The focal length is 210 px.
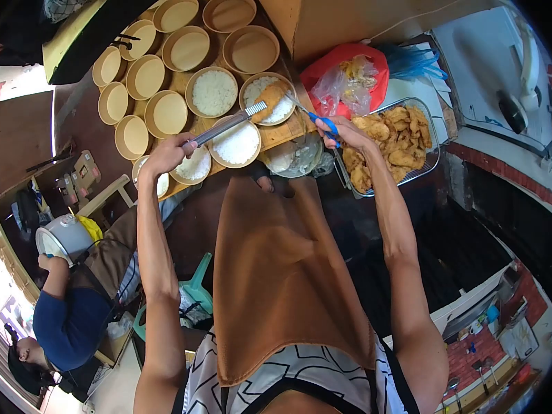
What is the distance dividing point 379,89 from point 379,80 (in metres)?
0.032

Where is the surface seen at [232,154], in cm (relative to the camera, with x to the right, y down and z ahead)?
(-12.4, -15.0, 58.0)

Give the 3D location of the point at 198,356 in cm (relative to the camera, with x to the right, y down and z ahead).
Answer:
(-10.5, 20.9, 22.6)

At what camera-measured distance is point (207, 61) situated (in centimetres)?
46.8

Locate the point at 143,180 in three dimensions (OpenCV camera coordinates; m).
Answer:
(-0.247, -0.051, 0.338)

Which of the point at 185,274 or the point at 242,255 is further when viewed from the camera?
the point at 185,274

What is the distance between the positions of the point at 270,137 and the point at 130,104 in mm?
456

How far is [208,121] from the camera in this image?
22.09 inches

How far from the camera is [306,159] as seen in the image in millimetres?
980

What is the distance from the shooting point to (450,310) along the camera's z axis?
763 millimetres

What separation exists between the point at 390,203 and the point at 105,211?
198.0cm

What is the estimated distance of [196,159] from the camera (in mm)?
585

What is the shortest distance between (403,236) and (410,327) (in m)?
0.194

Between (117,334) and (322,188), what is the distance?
6.872ft

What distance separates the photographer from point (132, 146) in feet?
1.879

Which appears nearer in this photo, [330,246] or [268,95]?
[330,246]

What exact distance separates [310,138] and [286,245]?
1.842 feet

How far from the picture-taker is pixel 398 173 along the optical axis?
0.641m

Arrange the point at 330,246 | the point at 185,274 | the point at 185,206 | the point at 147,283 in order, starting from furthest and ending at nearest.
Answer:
the point at 185,274 → the point at 185,206 → the point at 330,246 → the point at 147,283

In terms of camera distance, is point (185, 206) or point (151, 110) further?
point (185, 206)

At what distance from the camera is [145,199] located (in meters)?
0.340

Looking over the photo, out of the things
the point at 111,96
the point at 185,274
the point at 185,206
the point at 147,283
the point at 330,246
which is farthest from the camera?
the point at 185,274

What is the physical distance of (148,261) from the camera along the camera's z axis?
0.333m
